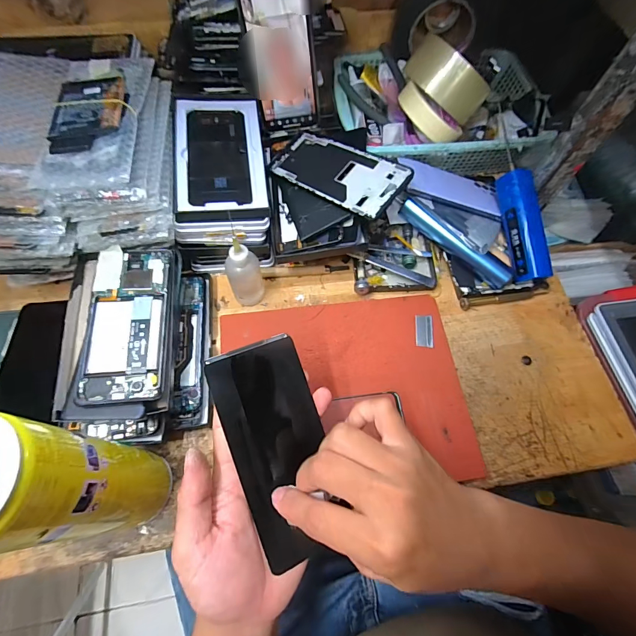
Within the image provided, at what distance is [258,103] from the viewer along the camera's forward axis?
1.412ft

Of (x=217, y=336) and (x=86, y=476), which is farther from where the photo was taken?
(x=217, y=336)

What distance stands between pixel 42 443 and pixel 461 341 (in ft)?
1.25

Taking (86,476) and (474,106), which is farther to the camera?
(474,106)

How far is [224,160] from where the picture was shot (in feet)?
1.29

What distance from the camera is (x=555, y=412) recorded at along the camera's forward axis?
371 millimetres

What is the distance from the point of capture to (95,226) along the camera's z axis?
0.34 m

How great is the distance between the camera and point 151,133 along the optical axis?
0.35m

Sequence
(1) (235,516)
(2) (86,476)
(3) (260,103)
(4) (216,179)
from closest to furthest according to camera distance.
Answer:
(2) (86,476) < (1) (235,516) < (4) (216,179) < (3) (260,103)

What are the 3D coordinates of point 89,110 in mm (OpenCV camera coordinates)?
(-209, -190, 323)

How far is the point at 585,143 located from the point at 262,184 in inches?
13.02

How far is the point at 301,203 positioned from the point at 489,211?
23.3 cm

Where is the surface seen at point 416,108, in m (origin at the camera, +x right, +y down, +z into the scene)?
(0.119, -0.254, 0.428)

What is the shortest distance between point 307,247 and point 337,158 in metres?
0.11

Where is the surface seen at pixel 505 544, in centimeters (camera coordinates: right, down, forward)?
(12.4, 14.9, 23.3)

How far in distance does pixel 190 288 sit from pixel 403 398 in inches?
10.51

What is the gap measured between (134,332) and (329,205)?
0.23 metres

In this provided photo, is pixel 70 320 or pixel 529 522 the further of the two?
pixel 70 320

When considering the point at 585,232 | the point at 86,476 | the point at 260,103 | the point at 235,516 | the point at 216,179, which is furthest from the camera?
the point at 585,232

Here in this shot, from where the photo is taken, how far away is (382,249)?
1.443 feet

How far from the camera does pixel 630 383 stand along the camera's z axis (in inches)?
15.61

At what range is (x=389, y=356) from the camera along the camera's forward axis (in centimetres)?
39.0

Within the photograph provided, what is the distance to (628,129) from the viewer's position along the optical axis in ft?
2.14
